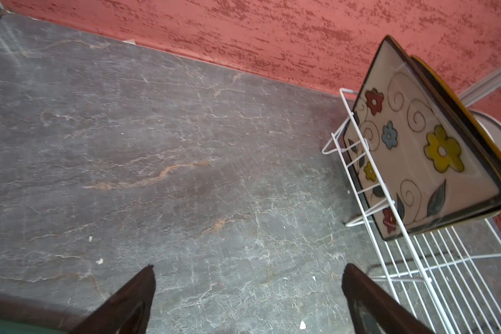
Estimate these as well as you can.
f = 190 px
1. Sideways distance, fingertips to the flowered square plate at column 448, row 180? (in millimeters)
With respect to the gripper tips, the lateral displacement of the flowered square plate at column 448, row 180 is 205 millimeters to the right.
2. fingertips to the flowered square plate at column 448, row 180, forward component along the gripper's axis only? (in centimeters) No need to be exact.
The approach-axis offset between the TCP and the flowered square plate at column 448, row 180 is 10 centimeters.
